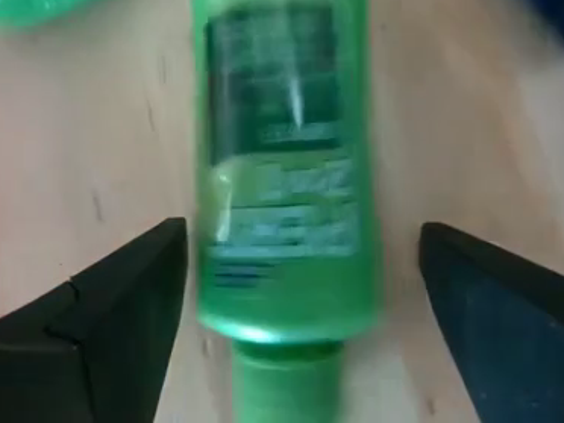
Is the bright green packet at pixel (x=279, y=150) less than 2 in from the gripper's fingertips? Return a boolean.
true
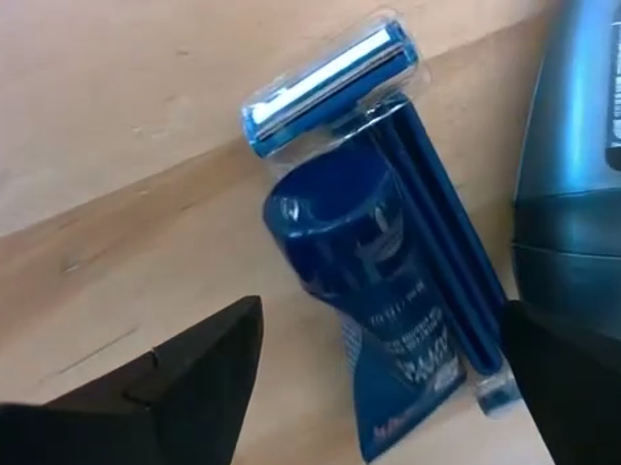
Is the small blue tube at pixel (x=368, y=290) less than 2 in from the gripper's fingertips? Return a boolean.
true
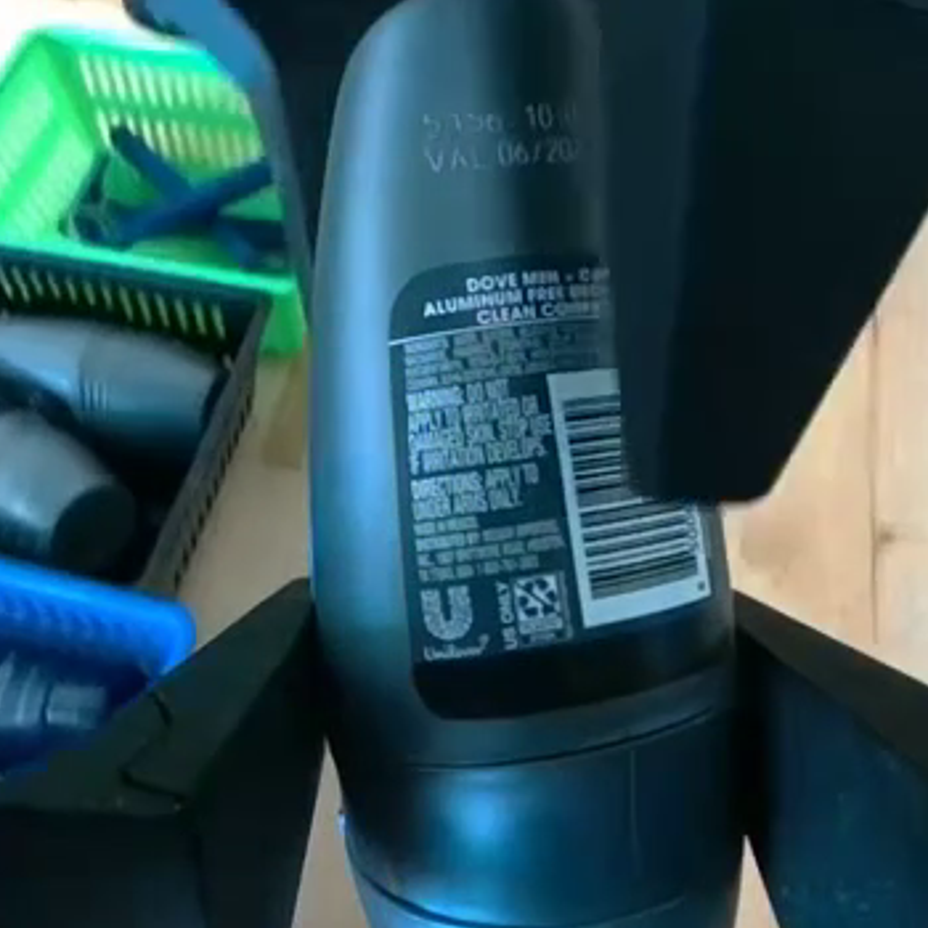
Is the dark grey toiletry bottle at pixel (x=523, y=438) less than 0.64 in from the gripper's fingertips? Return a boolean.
false
